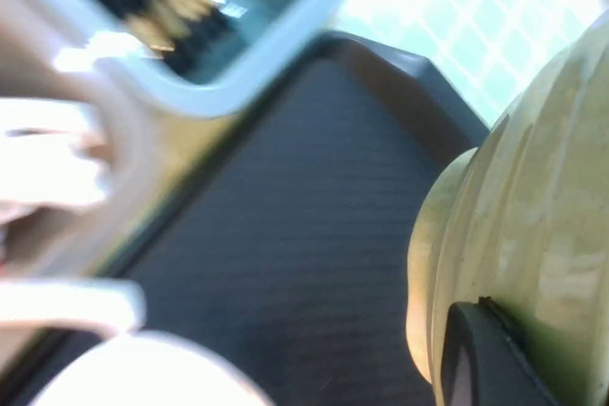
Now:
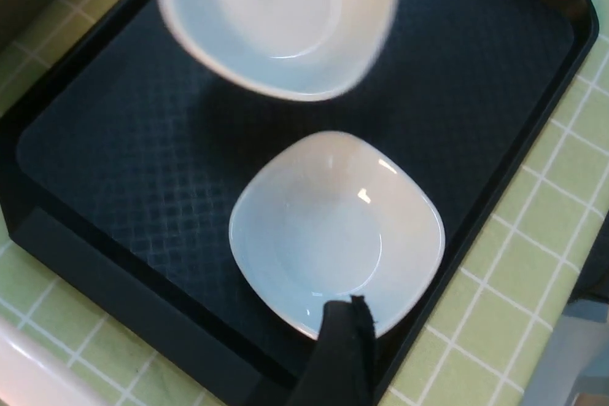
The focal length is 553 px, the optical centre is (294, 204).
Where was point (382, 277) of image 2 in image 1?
out of view
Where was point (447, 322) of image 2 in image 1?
out of view
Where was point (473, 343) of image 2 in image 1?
out of view
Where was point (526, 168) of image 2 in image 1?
out of view
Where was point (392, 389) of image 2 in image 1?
out of view
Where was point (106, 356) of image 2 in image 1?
out of view
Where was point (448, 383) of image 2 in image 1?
out of view
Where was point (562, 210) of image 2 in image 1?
out of view
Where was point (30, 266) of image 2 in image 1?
out of view
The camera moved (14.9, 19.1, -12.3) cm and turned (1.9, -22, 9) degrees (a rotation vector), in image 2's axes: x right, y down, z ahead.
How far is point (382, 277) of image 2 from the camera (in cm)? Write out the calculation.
Match in image 1: out of view, so can't triangulate
Depth ≈ 35.8 cm
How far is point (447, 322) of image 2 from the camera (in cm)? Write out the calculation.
Match in image 1: out of view, so can't triangulate
Depth ≈ 37.3 cm
